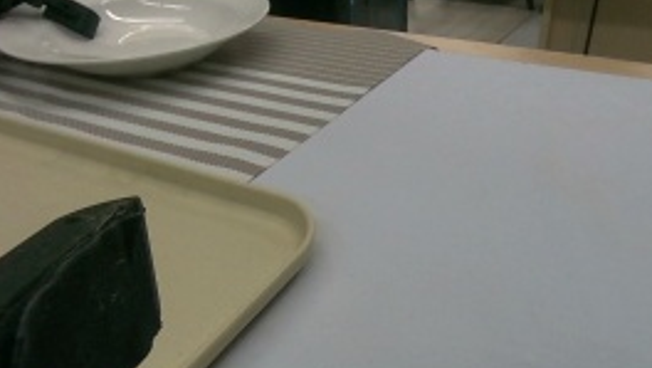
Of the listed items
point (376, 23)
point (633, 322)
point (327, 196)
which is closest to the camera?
point (633, 322)

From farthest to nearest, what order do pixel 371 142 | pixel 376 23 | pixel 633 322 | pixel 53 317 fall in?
1. pixel 376 23
2. pixel 371 142
3. pixel 633 322
4. pixel 53 317

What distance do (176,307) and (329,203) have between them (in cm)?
9.3

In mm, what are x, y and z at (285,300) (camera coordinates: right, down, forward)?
(-16, 47, 218)

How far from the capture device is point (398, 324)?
0.658ft

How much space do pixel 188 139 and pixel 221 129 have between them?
21 millimetres

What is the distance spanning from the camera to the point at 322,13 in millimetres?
1654

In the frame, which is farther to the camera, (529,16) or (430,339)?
(529,16)

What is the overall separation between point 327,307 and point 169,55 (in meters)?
0.270

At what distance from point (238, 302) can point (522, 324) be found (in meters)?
0.111

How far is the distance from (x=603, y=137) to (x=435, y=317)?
0.609ft

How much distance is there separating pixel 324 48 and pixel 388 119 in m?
0.158

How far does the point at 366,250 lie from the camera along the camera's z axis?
0.241 m

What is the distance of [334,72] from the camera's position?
0.432 metres

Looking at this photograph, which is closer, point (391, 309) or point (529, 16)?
point (391, 309)

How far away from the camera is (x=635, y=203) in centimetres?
25.2

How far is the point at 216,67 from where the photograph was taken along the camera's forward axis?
1.502ft

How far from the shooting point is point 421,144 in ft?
1.057

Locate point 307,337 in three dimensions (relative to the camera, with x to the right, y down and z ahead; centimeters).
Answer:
(-0.7, 5.8, 20.0)

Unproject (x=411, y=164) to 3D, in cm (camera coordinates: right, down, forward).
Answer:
(4.9, -1.1, 30.2)

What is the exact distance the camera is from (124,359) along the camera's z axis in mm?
81

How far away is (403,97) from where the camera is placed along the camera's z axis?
0.384 m

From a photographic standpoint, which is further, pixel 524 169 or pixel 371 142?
pixel 371 142
